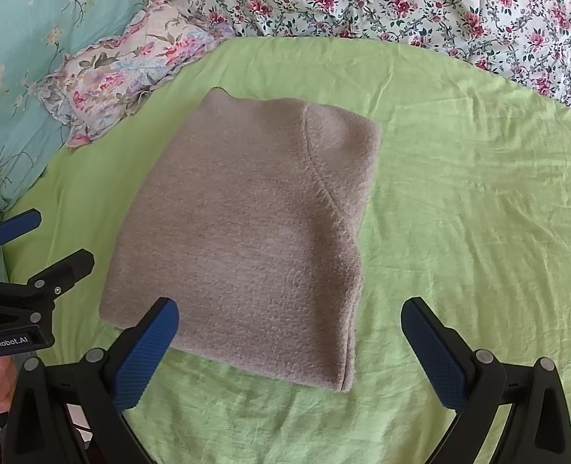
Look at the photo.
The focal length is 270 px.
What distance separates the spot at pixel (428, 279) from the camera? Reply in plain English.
The spot at pixel (428, 279) lies at roughly 214 millimeters from the camera.
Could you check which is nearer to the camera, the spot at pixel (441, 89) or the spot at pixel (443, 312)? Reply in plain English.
From the camera's viewpoint, the closer of the spot at pixel (441, 89) and the spot at pixel (443, 312) is the spot at pixel (443, 312).
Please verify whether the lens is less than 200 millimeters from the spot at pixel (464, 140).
No.
